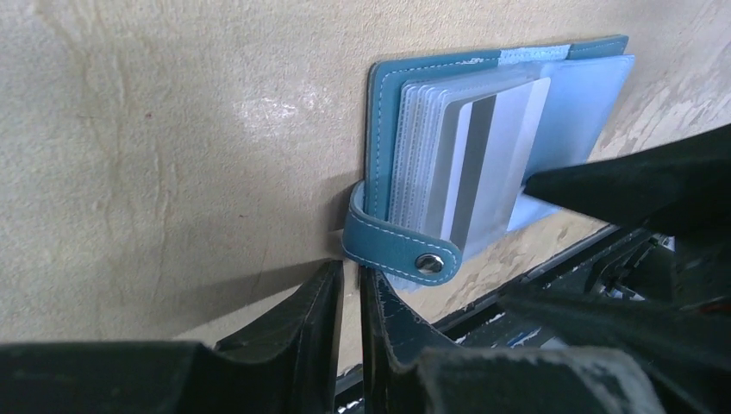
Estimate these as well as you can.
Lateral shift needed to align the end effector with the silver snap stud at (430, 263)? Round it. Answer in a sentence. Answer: To line the gripper up with the silver snap stud at (430, 263), it needs to move 3 centimeters right.
